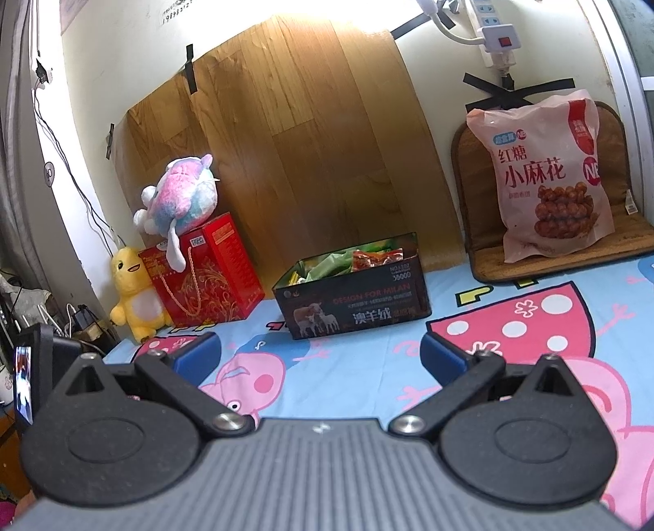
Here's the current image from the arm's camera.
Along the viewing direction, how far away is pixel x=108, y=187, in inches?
27.7

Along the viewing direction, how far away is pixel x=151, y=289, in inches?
23.8

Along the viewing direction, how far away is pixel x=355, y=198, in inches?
20.4

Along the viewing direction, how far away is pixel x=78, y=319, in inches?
25.9

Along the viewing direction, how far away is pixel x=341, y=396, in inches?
11.4

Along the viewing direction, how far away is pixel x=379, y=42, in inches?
15.2

